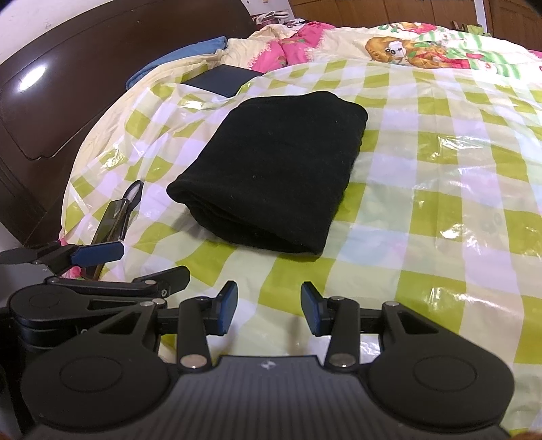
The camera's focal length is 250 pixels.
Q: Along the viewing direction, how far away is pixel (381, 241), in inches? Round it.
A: approx. 8 inches
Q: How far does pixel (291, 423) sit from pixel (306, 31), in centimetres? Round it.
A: approx. 134 centimetres
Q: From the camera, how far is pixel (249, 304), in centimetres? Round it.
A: approx. 22 centimetres
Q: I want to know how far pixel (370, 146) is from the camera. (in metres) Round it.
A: approx. 0.30 metres
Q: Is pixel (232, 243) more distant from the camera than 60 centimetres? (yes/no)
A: no
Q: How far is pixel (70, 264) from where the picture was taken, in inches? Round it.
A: approx. 7 inches
